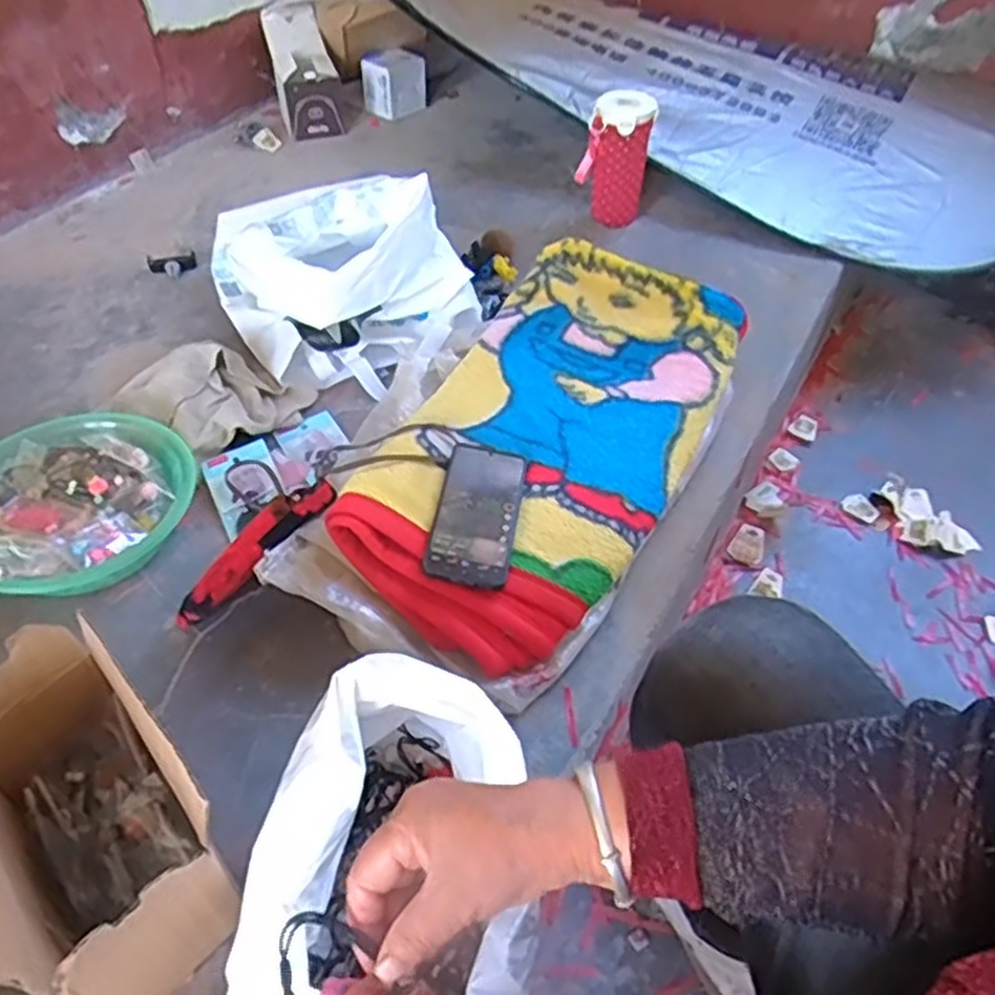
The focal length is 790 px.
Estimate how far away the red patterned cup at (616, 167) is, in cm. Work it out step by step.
Edges: (627, 89), (601, 224)
Actual span across the view ≈ 22.1 cm
Apparent span = √((627 − 601)² + (224 − 89)²) = 137 px
Depth = focal length × actual span / apparent span = 790 × 22.1 / 137 = 127.4 cm
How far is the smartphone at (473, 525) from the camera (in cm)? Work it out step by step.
Edges: (494, 450), (460, 585)
Actual span across the view ≈ 13.5 cm
Apparent span = √((494 − 460)² + (585 − 450)²) = 139 px
Depth = focal length × actual span / apparent span = 790 × 13.5 / 139 = 76.7 cm
